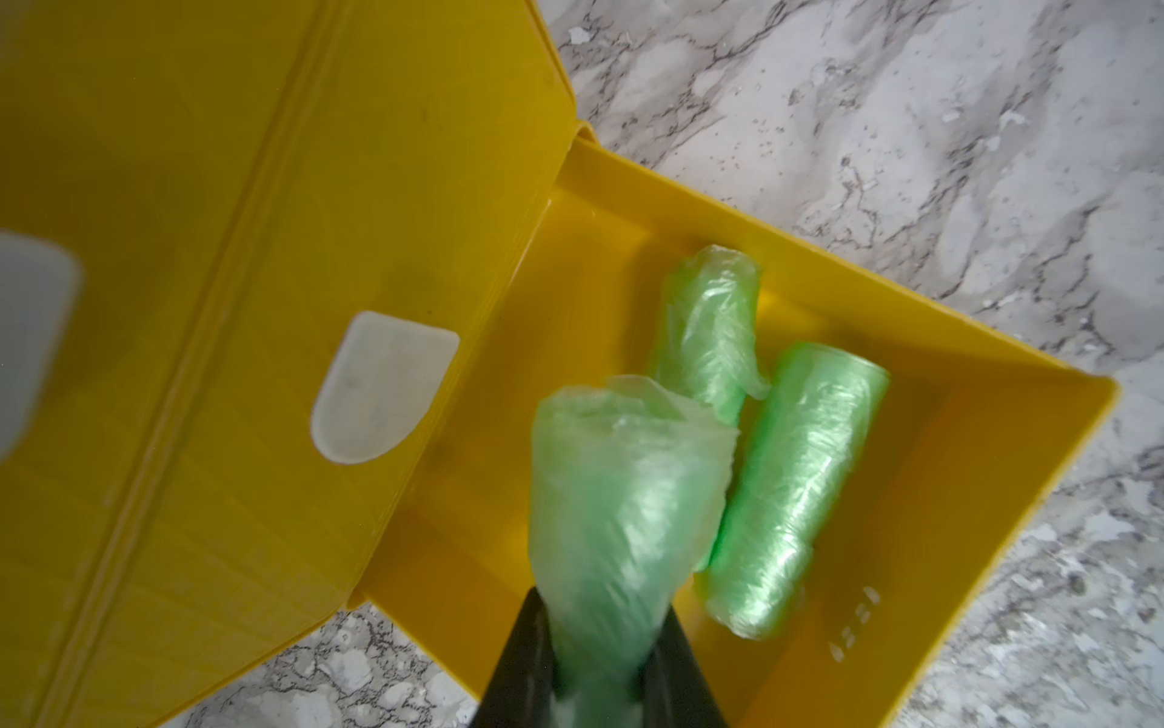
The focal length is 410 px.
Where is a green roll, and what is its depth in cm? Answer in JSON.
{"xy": [814, 420], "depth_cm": 14.2}
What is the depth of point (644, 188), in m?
0.152
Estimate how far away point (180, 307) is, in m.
0.065
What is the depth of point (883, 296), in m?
0.127
